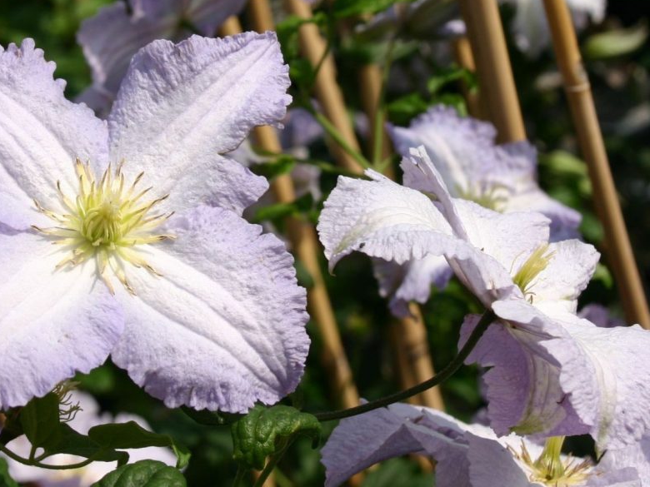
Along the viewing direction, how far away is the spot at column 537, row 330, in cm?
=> 33
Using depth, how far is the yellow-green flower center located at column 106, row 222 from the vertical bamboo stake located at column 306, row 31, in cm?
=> 20
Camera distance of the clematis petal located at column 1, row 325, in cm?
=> 33
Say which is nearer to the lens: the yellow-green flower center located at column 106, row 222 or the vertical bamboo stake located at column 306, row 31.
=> yellow-green flower center
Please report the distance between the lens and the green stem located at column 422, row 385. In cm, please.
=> 34
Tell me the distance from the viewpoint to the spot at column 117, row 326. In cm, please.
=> 34
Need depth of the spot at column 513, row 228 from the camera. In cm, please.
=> 38
